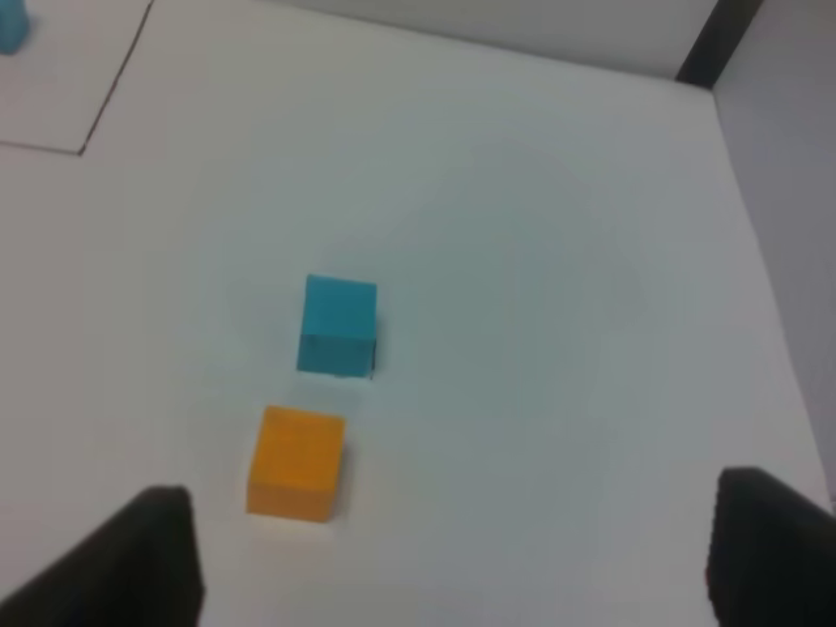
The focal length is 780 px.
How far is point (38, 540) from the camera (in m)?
0.37
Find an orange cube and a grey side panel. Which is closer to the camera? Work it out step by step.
Orange cube: at (297, 461), depth ≈ 37.4 cm
Grey side panel: at (784, 157), depth ≈ 56.8 cm
Compare the depths: 37.4 < 56.8
Closer: orange cube
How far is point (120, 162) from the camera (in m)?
0.52
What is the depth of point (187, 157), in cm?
53.7
